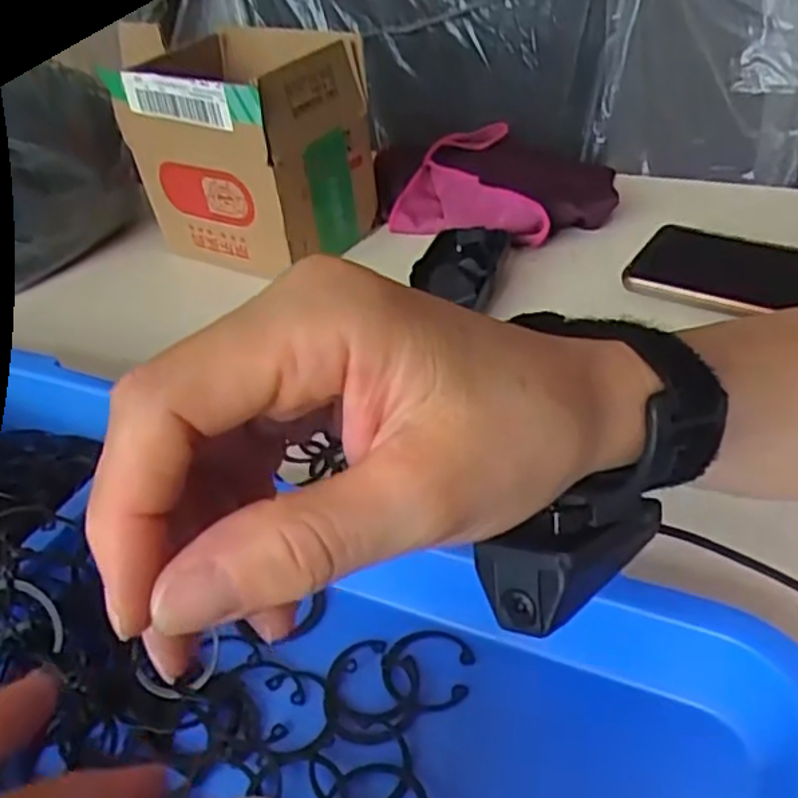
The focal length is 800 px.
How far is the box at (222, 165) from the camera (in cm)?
62.4
